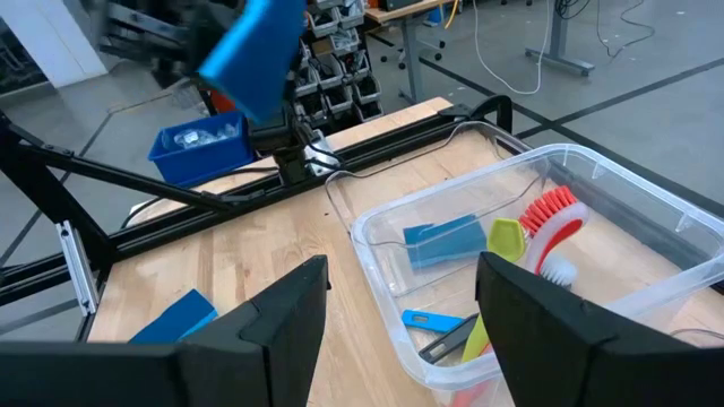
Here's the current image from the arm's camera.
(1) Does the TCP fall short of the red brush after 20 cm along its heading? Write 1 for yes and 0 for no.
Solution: 1
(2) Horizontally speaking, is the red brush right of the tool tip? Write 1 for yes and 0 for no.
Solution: 1
